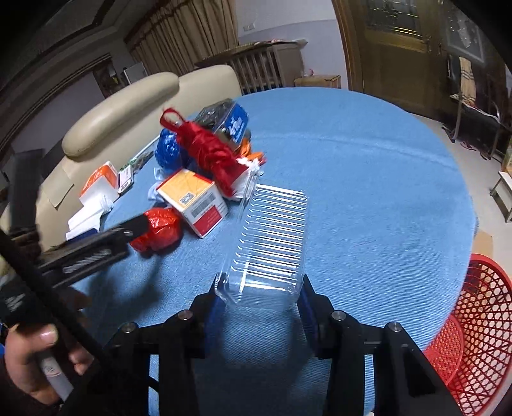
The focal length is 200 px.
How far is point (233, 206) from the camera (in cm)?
23.1
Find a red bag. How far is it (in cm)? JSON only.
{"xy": [164, 233], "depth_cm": 19.0}
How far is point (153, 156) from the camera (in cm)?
46.7
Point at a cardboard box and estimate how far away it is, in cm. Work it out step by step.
Position in the image: (196, 197)
Edge pixels: (180, 213), (213, 182)
Size in the image = √((213 - 180)² + (213 - 182)²) = 45 px
Actual size ≈ 4.5 cm
Depth = focal length × actual size / size in the image = 200 × 4.5 / 45 = 20.0 cm
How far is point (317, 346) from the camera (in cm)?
6.6
